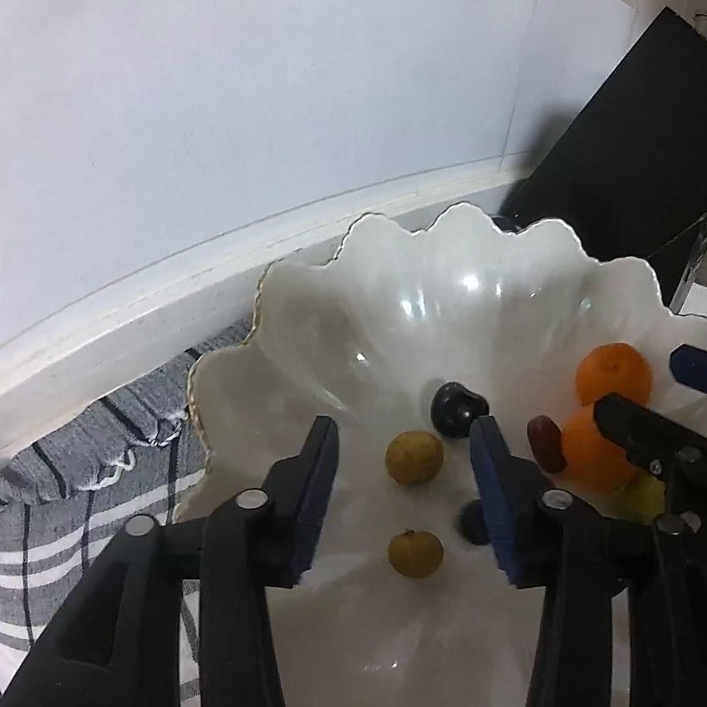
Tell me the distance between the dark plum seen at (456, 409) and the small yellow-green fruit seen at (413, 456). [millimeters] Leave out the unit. 33
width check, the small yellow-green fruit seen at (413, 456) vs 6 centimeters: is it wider No
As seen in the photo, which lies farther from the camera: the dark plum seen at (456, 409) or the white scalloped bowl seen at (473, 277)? white scalloped bowl
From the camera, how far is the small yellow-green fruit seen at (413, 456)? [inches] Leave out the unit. 6.7
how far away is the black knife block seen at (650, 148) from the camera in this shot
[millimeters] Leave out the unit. 188
